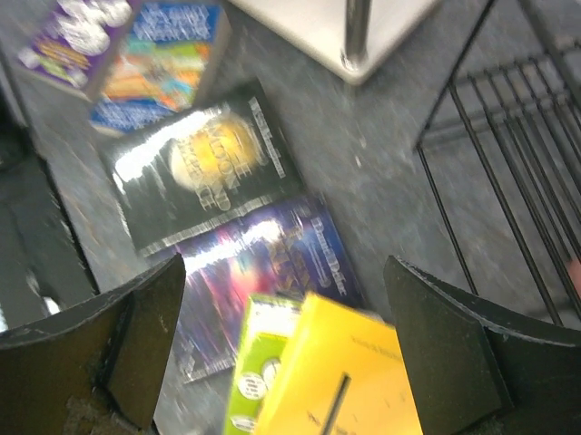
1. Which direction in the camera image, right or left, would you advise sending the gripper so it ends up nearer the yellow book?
right
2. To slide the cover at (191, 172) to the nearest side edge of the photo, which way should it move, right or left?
left
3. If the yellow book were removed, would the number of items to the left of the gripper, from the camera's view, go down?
no
